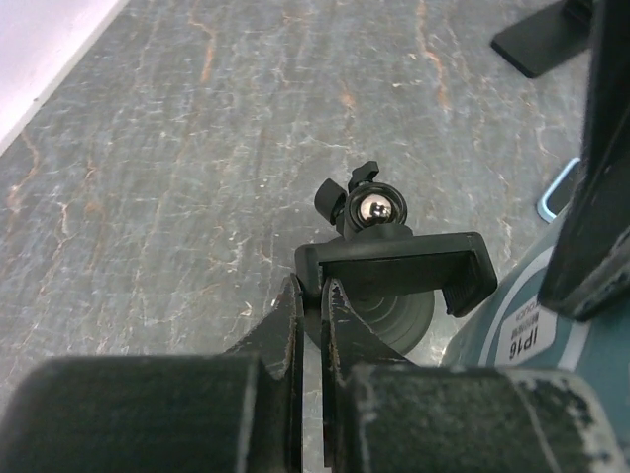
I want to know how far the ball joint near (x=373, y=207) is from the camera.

The ball joint near (x=373, y=207) sits 0.167 m from the camera.

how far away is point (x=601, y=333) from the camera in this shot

Point (x=601, y=333) is at a depth of 0.070 m.

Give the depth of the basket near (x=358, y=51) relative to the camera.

This photo doesn't show any basket.

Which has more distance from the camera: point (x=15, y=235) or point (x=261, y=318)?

Between point (x=261, y=318) and point (x=15, y=235), the more distant from the lens is point (x=15, y=235).

